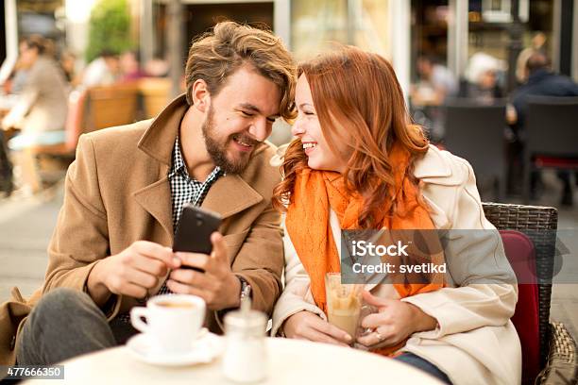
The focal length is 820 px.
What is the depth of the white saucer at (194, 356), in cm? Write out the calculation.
Opposite edges: (127, 349), (223, 345)
True size ≈ 17.4 cm
Apparent size = sqrt((223 - 127)^2 + (349 - 345)^2) = 96 px
Distance from the camera = focal length * true size / apparent size = 820 * 17.4 / 96 = 148.6 cm
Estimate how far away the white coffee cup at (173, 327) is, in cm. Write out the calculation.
Opposite edges: (130, 317), (205, 317)
True size ≈ 13.5 cm
Apparent size = 205 - 130 = 75 px
Distance from the camera = focal length * true size / apparent size = 820 * 13.5 / 75 = 147.6 cm
